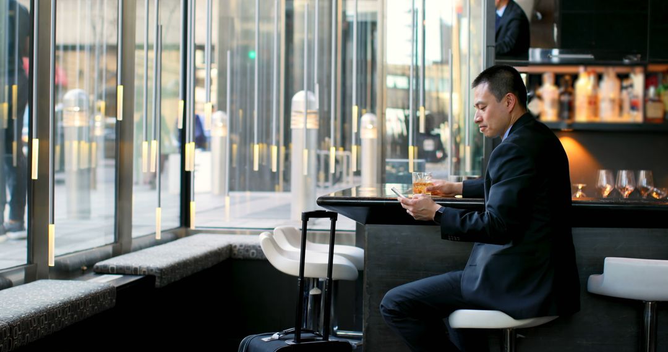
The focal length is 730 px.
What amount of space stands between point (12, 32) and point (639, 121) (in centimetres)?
394

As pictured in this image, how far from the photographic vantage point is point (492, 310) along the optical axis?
2.47m

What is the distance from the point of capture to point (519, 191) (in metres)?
2.40

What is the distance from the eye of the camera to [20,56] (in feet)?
10.6

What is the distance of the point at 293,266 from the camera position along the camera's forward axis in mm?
3213

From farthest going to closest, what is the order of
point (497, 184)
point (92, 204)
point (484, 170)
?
point (484, 170), point (92, 204), point (497, 184)

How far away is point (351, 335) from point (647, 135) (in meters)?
2.75

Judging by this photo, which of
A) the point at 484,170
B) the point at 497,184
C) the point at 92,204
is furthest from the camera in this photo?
the point at 484,170

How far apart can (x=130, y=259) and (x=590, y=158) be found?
328 cm

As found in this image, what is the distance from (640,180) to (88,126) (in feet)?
9.54

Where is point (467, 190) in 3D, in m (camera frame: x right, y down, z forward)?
(0.57, 0.06, 3.10)

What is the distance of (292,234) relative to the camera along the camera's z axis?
377cm

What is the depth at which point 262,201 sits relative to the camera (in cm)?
507

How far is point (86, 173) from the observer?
3.84 m

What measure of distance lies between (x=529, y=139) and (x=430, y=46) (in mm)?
2546

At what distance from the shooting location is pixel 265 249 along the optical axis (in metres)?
3.23

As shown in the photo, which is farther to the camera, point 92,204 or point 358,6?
point 358,6

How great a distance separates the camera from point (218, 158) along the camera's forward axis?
5.07m

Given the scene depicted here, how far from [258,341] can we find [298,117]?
7.07 feet

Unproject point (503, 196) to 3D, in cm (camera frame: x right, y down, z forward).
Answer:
(56, 7, 240)

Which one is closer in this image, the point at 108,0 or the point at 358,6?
the point at 108,0

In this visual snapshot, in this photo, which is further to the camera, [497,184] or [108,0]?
[108,0]

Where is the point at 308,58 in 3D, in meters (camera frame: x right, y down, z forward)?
(-0.17, -0.80, 4.96)
